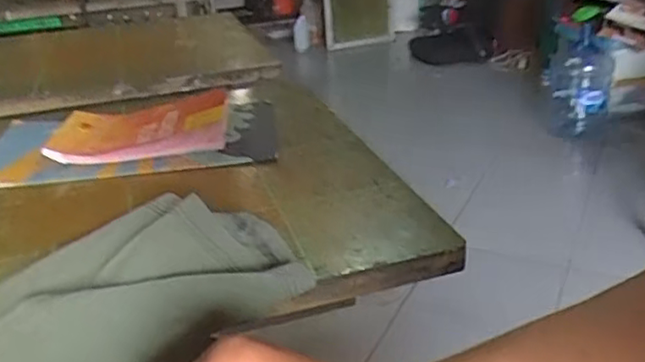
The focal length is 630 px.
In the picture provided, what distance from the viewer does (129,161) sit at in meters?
0.53

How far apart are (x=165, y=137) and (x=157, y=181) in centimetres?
5.9

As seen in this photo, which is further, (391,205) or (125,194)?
(125,194)

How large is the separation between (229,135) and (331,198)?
0.16 meters

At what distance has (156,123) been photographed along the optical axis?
1.880 ft

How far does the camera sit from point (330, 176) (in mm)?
484

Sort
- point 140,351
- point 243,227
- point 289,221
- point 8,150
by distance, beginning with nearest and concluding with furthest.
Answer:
point 140,351, point 243,227, point 289,221, point 8,150

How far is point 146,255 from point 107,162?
19.6 centimetres

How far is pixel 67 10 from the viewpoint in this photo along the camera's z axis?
54.11 inches

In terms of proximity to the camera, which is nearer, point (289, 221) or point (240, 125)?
point (289, 221)

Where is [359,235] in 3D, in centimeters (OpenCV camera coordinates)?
(2.4, 3.5, 40.5)

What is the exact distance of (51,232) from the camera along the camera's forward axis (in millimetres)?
441

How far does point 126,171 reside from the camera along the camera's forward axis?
1.736 feet

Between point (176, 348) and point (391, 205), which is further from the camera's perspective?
point (391, 205)

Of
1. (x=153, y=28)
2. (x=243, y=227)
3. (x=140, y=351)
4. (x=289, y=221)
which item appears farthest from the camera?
(x=153, y=28)

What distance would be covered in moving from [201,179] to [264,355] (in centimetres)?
32.3

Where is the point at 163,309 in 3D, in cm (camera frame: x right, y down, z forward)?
(-8.1, 6.6, 32.3)

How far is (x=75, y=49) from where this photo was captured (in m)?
1.14

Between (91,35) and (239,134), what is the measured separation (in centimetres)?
68.0

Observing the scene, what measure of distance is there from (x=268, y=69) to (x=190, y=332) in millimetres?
553

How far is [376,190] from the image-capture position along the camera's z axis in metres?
0.46

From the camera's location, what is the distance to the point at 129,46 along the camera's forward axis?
109.4cm

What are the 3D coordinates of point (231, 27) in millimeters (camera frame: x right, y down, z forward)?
(-215, -362, 1488)
